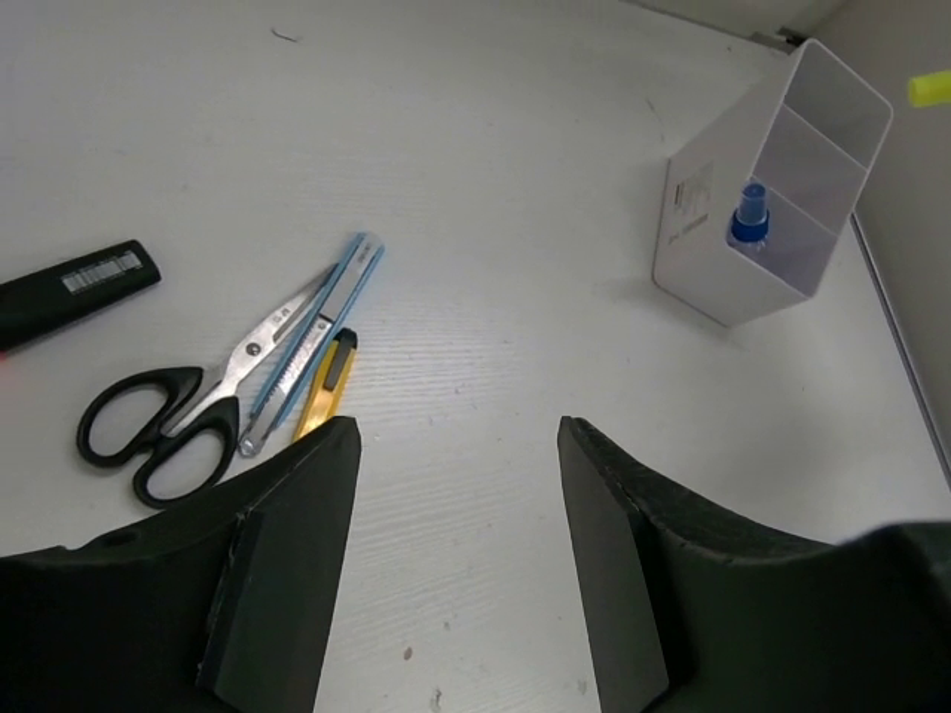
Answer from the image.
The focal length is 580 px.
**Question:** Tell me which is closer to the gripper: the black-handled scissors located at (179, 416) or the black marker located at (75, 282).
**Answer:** black-handled scissors

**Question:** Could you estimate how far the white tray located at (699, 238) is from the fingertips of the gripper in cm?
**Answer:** 32.8

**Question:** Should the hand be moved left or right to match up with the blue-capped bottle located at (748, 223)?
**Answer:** right

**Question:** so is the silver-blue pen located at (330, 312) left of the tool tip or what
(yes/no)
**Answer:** Yes.

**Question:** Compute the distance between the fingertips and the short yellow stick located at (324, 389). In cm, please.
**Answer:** 17.1

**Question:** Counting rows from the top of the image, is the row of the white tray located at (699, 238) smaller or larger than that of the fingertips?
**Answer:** Smaller.

